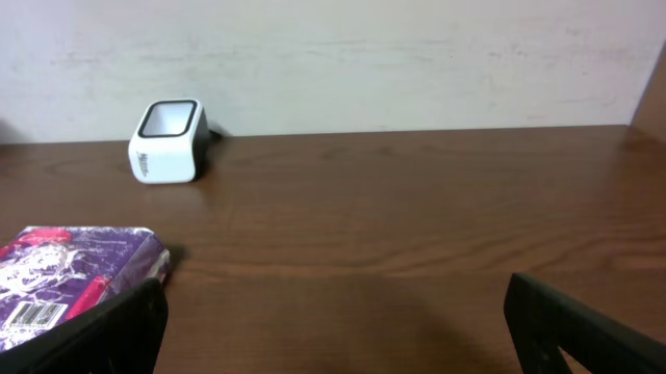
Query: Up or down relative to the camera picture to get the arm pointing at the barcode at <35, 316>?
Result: Down
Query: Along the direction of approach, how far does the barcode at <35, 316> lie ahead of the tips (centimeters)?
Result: 9.4 cm
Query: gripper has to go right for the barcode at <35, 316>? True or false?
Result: False
